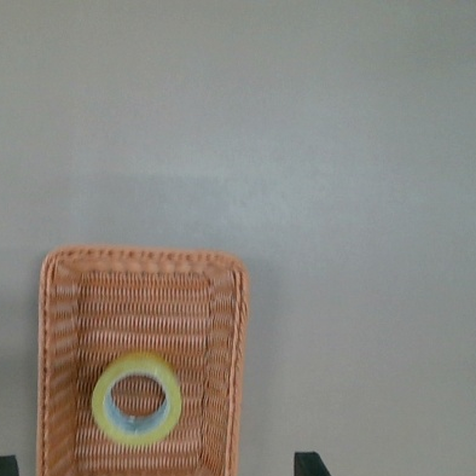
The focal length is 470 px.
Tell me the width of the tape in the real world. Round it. From the image, the width of the tape is estimated at 4 inches.
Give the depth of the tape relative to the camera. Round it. The tape appears at a camera distance of 23 inches.
